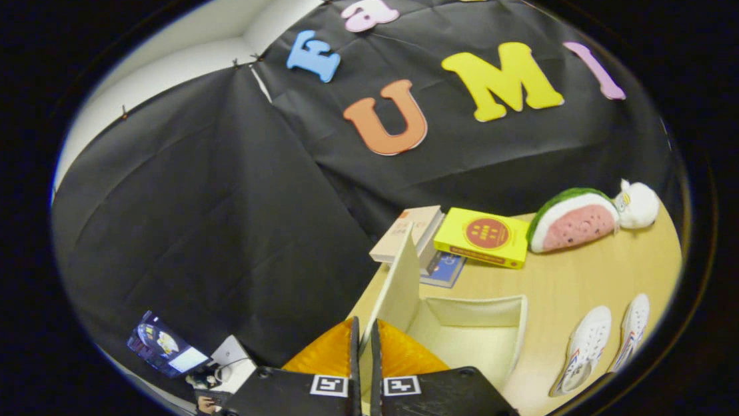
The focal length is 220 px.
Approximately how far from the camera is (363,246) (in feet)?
3.700

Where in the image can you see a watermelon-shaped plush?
(572, 221)

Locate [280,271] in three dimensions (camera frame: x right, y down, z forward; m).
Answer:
(-0.409, 0.322, 0.881)

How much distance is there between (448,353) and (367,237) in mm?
884

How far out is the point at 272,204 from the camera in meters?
0.904

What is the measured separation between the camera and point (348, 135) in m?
0.947

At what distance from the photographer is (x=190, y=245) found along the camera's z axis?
635mm

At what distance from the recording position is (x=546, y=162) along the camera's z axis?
21.61 inches

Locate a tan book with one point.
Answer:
(406,233)

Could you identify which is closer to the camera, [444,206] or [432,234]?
[432,234]

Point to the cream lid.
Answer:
[398,287]

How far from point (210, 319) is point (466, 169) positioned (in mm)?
1313

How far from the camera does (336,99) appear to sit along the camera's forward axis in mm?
875

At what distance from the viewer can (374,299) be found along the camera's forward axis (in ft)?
2.079

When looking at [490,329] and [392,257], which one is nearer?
[490,329]

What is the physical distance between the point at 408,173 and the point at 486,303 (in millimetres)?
698

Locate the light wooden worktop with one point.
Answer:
(580, 279)

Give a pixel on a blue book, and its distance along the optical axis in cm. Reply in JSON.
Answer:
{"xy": [443, 268], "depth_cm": 57.7}

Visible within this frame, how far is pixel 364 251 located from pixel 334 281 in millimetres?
242

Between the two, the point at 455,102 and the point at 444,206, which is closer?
the point at 455,102

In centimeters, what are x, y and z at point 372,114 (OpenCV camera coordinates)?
(1.3, -46.2, 84.1)

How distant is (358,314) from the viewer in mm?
592

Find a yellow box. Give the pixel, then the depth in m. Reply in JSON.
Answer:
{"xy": [482, 237], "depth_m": 0.539}
